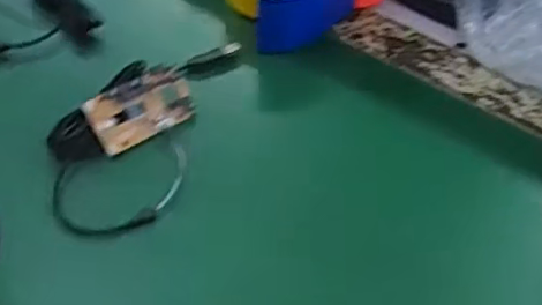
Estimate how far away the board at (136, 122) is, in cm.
52.4
